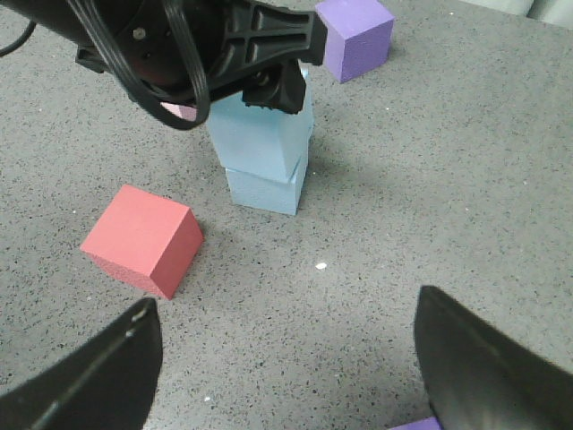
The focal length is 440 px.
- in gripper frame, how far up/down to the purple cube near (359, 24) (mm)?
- Up by 84 millimetres
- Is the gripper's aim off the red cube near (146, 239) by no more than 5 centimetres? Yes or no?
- No
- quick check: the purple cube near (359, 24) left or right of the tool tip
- Right
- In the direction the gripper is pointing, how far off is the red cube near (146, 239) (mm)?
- 203 millimetres
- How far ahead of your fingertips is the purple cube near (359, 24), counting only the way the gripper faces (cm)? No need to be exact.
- 38 centimetres
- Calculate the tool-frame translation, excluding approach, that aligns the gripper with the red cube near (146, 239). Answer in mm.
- Left by 108 millimetres, then down by 70 millimetres
